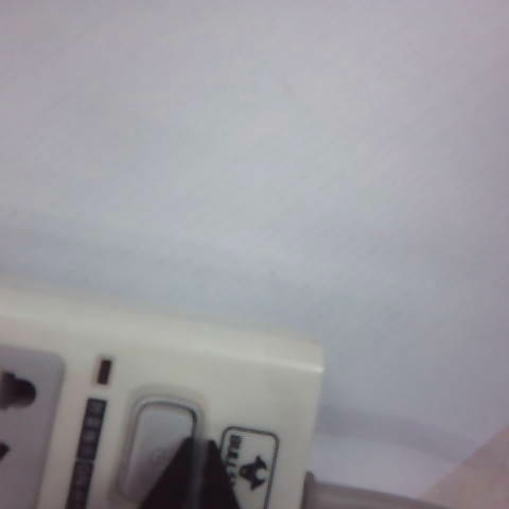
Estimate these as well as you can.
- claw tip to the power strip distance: 3cm.
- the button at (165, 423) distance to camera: 10cm.
